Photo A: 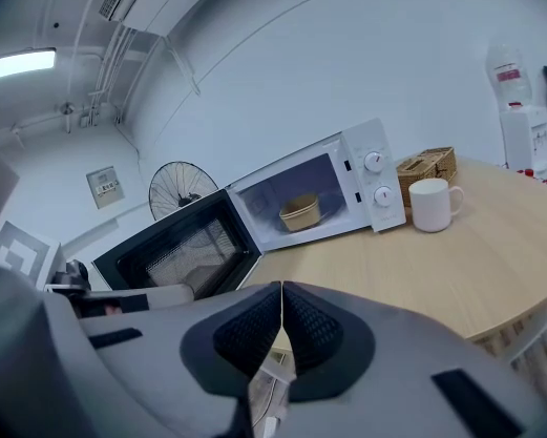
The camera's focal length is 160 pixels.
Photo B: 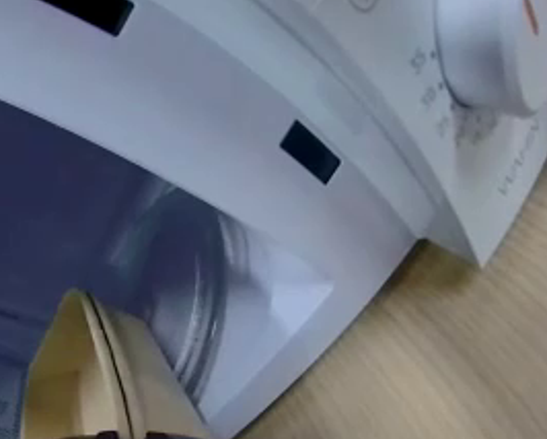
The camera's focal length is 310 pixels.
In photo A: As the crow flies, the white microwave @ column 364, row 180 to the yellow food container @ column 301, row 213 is 186 millimetres.
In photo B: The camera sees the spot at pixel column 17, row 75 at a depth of 59 millimetres.
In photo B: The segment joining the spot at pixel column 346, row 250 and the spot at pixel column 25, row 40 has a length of 133 millimetres.
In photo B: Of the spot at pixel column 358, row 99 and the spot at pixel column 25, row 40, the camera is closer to the spot at pixel column 25, row 40.
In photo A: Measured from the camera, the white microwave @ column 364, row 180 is 300 millimetres away.
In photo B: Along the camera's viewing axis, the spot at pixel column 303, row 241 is 127 millimetres out.
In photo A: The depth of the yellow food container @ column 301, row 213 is 429 millimetres.
